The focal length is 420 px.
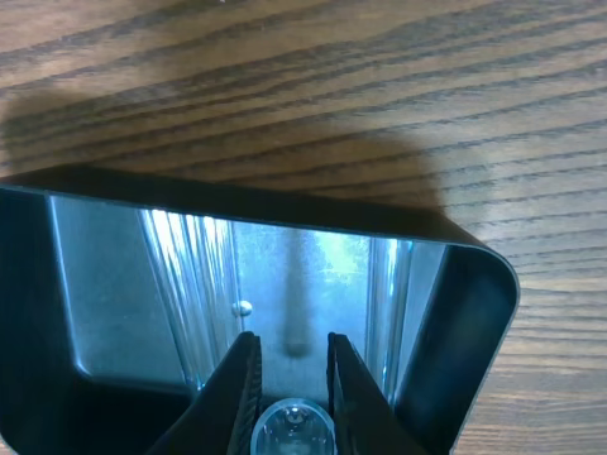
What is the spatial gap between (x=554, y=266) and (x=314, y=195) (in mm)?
105

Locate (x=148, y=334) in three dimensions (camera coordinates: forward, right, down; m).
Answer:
(0.191, -0.072, 0.050)

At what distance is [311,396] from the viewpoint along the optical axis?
0.663 ft

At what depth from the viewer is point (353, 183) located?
16.0cm

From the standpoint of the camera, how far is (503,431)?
21.7 centimetres

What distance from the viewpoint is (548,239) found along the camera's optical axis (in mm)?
169

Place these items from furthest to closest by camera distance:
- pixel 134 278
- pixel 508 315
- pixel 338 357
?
pixel 134 278, pixel 508 315, pixel 338 357

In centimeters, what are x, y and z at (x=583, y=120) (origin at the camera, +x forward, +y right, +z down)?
(15.0, 10.0, -3.8)

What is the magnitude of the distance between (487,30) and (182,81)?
10.5 cm

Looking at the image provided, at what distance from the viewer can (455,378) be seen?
0.525 ft

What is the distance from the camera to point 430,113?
14.9 centimetres

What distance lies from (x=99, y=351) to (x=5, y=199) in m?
0.087

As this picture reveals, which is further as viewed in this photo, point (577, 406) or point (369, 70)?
point (577, 406)

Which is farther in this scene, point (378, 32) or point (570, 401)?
point (570, 401)

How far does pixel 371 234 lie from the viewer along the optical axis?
122 millimetres

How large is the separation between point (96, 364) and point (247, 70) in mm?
157

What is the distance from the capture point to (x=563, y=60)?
0.465 ft

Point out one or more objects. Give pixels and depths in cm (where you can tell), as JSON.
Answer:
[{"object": "clear test tube", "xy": [290, 425]}, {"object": "black tray", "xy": [6, 330], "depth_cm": 15.6}]
